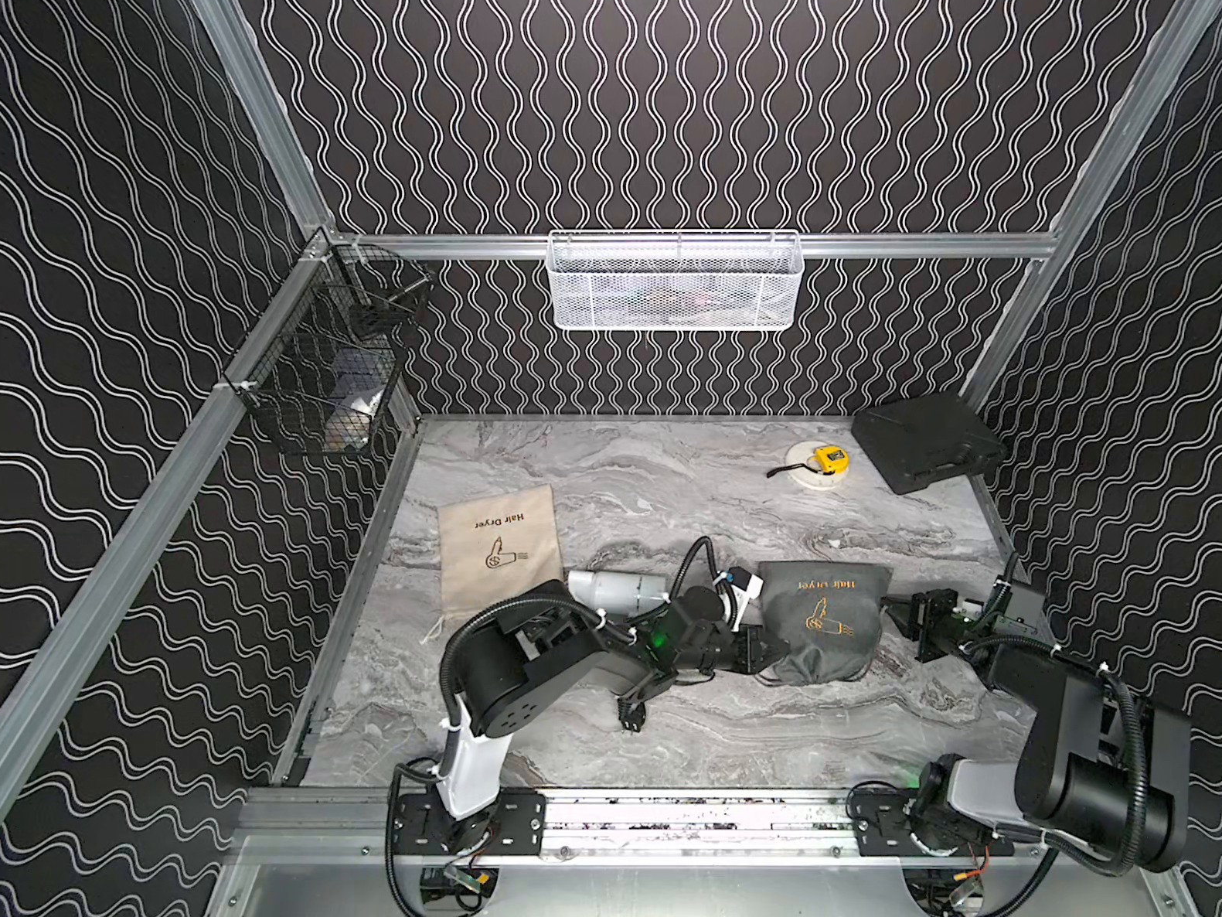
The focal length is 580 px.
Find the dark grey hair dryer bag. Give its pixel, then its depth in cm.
(823, 616), 88.1 cm
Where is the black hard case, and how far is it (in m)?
(914, 448), 1.118 m
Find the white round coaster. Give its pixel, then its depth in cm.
(802, 452), 116.8 cm
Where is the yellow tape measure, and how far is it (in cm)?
(833, 459), 112.5 cm
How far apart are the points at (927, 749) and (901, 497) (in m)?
0.456
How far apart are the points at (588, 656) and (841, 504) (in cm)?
72.7
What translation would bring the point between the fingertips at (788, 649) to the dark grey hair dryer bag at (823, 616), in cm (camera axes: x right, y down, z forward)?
6.1, -4.3, 2.7
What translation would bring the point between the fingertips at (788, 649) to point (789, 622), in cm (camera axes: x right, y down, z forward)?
1.1, -3.1, 3.6
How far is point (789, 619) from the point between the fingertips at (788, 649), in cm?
5.8
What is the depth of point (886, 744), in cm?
82.7
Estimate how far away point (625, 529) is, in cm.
105.5
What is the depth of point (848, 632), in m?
0.859
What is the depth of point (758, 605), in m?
0.956
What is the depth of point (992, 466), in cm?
111.5
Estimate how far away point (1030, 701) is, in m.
0.571
